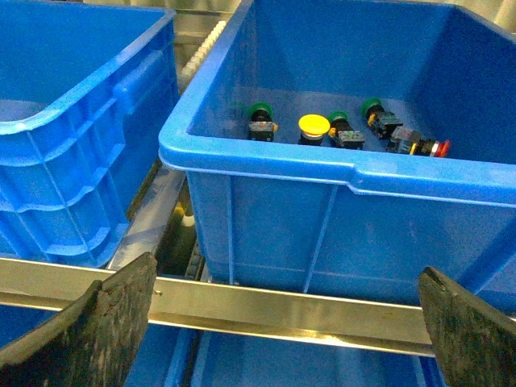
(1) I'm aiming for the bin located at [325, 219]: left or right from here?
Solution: right
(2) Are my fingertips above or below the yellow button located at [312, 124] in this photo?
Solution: below
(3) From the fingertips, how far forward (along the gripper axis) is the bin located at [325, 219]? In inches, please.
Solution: 4.0 inches
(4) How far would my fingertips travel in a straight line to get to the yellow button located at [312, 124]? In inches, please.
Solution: 13.6 inches
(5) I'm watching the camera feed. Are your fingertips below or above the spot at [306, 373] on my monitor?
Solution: above
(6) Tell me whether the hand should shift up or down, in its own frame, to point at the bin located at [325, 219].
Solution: down
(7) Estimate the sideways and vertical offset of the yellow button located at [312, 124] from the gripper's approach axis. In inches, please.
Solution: right: 2.5 inches, down: 2.3 inches
